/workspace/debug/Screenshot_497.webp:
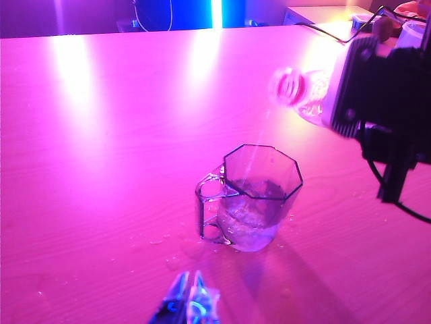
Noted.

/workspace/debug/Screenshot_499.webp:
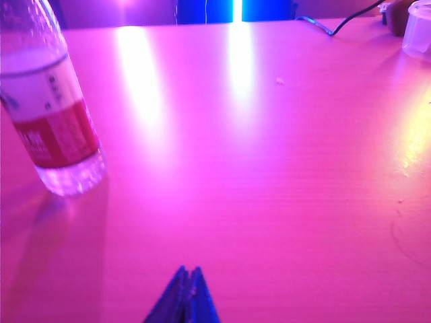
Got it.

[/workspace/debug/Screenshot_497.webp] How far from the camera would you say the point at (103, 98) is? 21.5 in
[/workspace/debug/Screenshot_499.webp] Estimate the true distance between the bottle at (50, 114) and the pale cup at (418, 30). 24.5 in
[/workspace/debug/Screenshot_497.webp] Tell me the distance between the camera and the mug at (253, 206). 11.2 in
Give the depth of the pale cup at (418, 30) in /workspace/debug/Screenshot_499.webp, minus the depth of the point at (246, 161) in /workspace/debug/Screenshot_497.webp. 8.8 in
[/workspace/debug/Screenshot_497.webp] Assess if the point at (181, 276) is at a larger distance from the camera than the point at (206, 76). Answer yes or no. No
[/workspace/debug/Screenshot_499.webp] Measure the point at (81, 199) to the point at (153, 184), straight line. 2.8 in
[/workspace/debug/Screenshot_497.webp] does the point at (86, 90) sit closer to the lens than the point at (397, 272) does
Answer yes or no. No
